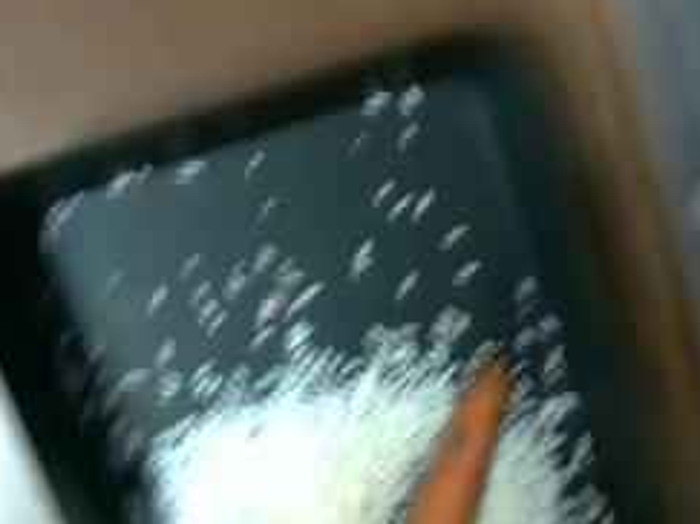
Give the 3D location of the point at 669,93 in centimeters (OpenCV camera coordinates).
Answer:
(10.9, -5.7, 31.3)

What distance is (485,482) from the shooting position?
34.2cm

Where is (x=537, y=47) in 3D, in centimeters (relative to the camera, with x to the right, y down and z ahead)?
(6.8, -7.7, 34.1)

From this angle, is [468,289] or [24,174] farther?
[468,289]

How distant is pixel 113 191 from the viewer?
0.330 meters

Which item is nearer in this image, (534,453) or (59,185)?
(59,185)

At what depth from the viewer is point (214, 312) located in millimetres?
335

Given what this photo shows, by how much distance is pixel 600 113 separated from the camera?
34.3 centimetres

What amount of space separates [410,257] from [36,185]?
0.125 m

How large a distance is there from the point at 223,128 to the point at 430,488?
144 mm

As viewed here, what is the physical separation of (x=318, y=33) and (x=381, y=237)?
73mm

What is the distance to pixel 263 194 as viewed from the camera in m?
0.334

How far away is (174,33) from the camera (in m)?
0.332

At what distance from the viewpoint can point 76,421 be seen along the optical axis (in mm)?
332

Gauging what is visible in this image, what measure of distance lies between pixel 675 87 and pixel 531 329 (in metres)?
0.099

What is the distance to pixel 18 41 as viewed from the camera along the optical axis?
329 millimetres

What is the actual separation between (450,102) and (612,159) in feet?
0.210

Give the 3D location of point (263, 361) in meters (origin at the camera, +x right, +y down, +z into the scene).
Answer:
(-0.030, 0.036, 0.336)

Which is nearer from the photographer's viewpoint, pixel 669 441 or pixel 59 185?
pixel 59 185

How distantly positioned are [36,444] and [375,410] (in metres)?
0.115

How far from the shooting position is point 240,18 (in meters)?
0.333
